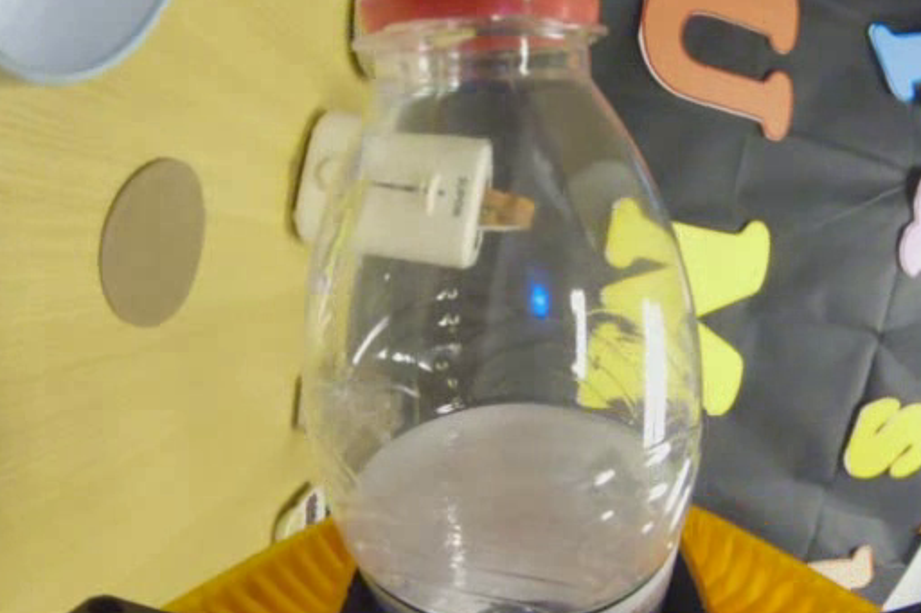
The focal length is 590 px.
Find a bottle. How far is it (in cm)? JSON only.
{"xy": [500, 320], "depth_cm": 7.4}
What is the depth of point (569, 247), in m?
0.075
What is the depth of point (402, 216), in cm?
7.5
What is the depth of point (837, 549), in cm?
103.3
